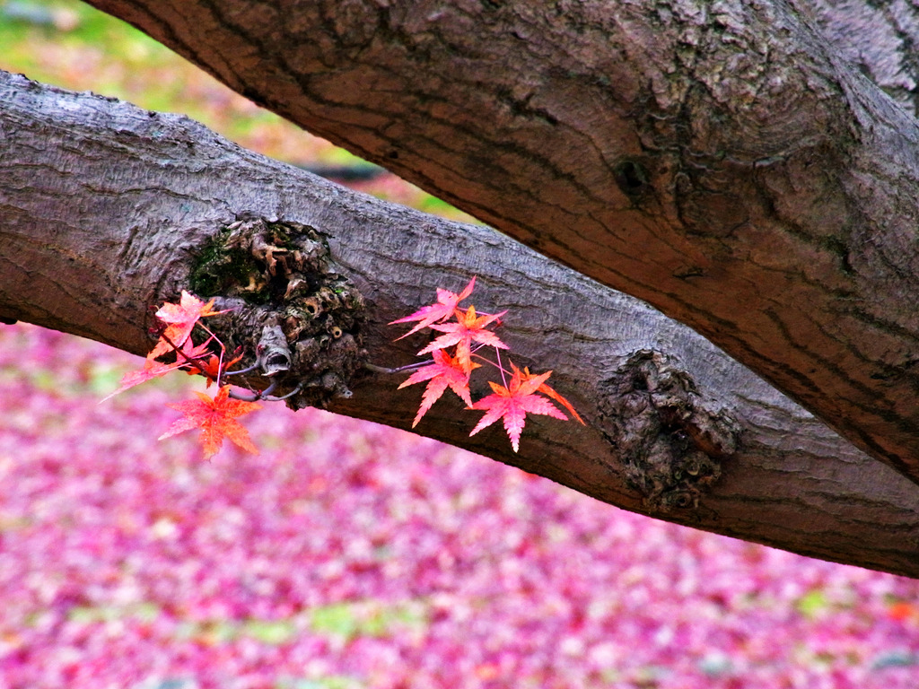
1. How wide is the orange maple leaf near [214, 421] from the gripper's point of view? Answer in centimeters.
4.5
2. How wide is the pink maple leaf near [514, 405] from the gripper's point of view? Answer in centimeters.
5.4
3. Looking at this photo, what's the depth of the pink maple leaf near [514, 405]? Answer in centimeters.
67.9
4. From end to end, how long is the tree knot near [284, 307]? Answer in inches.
4.3
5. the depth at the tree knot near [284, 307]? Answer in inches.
26.2
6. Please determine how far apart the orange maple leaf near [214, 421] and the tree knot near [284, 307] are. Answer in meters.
0.070
